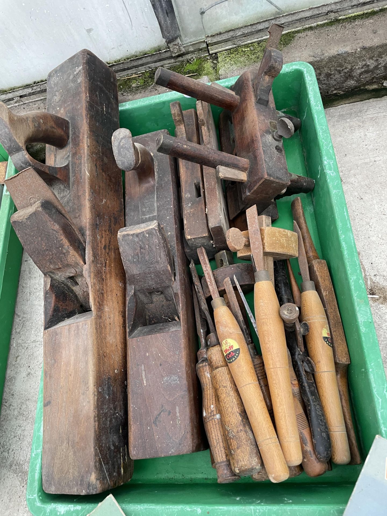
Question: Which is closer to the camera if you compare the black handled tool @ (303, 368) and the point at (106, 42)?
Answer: black handled tool @ (303, 368)

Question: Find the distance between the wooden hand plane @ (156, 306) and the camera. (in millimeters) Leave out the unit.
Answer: 638

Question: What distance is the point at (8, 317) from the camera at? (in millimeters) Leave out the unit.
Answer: 809

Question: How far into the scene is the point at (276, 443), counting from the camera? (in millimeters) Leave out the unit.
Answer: 517

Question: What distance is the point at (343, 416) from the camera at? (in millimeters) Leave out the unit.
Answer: 563

